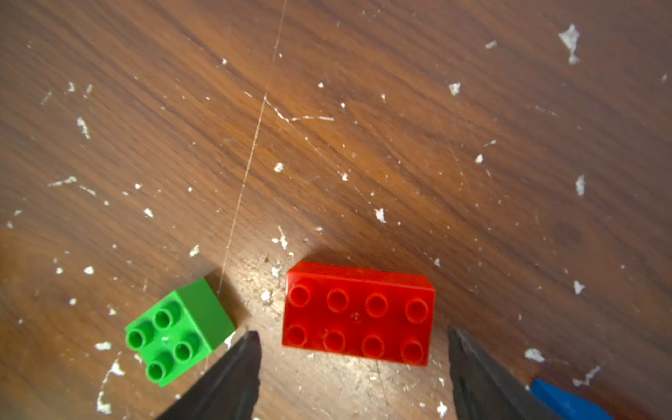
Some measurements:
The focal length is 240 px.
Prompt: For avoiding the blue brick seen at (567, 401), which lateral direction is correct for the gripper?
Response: Left.

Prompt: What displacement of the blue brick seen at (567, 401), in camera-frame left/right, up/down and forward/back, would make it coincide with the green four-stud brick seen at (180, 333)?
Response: Left 17.6 cm, up 2.9 cm, forward 0.0 cm.

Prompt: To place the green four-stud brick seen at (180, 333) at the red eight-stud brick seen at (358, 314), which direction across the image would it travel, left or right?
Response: Right.

